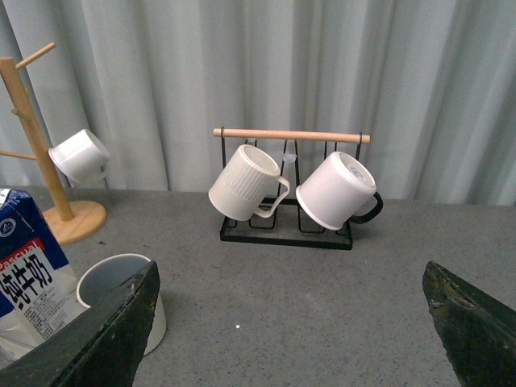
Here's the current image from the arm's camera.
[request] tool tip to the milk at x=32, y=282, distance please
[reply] 11.6 in.
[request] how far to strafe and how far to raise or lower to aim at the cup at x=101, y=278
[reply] 7.4 in left, 7.6 in down.
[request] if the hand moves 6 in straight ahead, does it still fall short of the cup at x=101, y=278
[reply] Yep.
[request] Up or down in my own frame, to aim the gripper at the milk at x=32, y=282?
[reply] Down.
